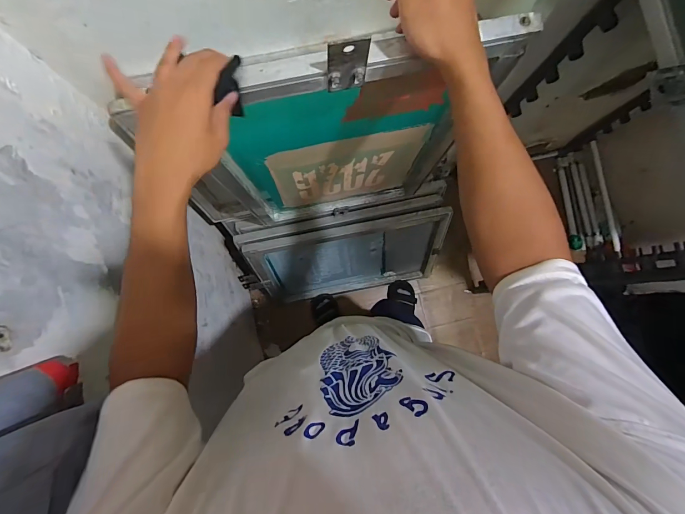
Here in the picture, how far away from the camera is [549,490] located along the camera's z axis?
0.20 metres

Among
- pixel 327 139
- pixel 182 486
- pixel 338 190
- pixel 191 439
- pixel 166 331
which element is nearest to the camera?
pixel 182 486

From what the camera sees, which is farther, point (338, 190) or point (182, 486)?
point (338, 190)

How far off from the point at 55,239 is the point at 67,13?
0.31 m

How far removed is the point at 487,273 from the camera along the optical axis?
35.8cm

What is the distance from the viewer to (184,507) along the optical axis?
246 millimetres

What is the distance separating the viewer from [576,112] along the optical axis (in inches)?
46.09

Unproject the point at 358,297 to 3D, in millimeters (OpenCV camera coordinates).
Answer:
(71, 177, 1468)

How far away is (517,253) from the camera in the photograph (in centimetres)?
31.8

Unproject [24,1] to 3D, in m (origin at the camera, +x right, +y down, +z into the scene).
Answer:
(-0.412, -0.331, 0.438)

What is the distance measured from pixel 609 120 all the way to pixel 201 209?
4.678 feet

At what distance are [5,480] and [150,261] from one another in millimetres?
200

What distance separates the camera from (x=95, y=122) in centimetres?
60.8

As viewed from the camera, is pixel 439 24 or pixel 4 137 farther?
pixel 4 137

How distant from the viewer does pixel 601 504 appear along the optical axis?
0.606ft

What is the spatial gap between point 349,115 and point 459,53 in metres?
0.22

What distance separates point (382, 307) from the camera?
1459mm

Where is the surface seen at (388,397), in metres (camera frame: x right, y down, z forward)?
(0.042, 0.127, 0.306)

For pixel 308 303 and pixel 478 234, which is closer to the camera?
pixel 478 234

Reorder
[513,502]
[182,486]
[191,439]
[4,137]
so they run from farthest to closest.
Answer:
[4,137], [191,439], [182,486], [513,502]

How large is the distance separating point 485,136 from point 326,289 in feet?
3.75

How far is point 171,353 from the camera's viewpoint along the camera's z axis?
36.9 centimetres

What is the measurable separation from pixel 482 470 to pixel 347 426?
0.11 meters
